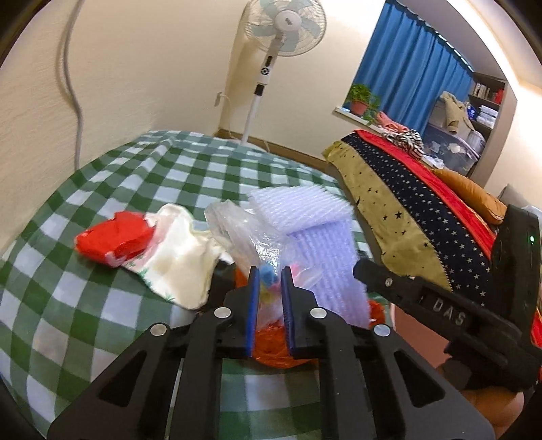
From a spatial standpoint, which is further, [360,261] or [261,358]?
[360,261]

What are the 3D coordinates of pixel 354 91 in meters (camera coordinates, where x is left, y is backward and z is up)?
(-0.670, -1.340, 1.040)

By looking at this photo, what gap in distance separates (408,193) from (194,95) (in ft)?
2.630

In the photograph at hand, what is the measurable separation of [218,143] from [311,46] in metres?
0.943

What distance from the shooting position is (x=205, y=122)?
963 mm

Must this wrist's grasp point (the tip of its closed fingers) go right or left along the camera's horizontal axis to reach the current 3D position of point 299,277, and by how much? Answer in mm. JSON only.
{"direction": "right", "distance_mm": 20}

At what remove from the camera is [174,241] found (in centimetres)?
19.1

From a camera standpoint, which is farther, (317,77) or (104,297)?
(317,77)

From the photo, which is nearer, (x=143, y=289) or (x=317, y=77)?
(x=143, y=289)

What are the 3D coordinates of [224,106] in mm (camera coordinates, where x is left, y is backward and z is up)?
(317, -1231, 771)

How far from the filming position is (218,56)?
0.683 meters

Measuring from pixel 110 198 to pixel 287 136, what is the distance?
4.522 feet

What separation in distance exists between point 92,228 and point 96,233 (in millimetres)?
14

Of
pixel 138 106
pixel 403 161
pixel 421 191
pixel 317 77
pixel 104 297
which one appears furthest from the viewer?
pixel 317 77

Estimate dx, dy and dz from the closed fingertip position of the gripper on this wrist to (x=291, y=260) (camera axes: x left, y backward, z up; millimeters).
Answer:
(-14, -9, 8)

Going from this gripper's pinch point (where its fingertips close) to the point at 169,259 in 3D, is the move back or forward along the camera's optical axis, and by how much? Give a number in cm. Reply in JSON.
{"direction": "forward", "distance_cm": 4.6}

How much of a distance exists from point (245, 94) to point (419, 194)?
1.230 m

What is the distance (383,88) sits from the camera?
1.632 meters

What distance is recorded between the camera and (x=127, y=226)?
0.155m

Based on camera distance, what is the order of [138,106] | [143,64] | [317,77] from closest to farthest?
[143,64]
[138,106]
[317,77]

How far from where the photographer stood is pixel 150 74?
0.309 meters

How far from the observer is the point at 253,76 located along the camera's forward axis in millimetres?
1141

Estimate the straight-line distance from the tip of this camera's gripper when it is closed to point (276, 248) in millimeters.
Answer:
18

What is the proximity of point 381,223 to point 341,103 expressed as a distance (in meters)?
1.090

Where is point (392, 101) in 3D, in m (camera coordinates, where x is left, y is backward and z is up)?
(-1.294, -1.682, 1.277)

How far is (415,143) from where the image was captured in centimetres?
73.8

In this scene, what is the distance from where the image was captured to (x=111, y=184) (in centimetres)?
22.1
